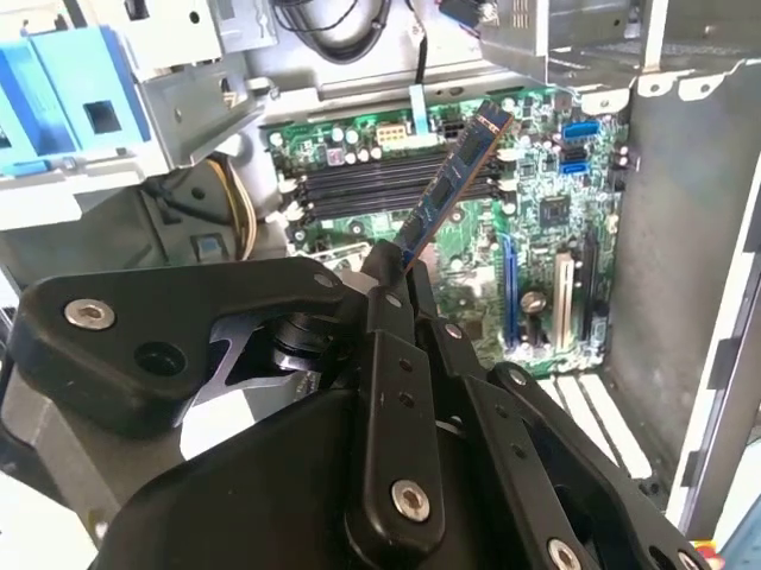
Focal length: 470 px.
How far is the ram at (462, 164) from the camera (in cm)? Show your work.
Actual size ≈ 5.3 cm
Endpoints: (403, 254), (500, 108)
Apparent size = √((500 − 403)² + (254 − 108)²) = 175 px
Distance from the camera = focal length × actual size ÷ apparent size = 470 × 5.3 ÷ 175 = 14.2 cm
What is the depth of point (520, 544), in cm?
6.3
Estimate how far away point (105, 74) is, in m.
0.161
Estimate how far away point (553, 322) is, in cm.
38.6
